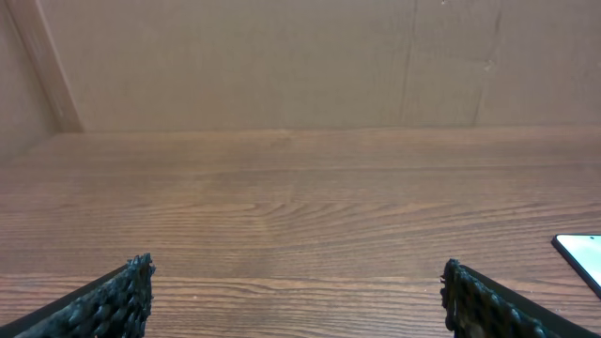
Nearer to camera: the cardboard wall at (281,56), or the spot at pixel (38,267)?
spot at pixel (38,267)
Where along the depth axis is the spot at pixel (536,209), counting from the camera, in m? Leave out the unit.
0.372
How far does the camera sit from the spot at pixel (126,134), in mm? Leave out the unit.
629
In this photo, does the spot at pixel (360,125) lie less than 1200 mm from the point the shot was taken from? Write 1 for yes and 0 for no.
1
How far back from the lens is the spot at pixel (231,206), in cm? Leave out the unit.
40.3
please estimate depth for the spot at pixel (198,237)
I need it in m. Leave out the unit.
0.355
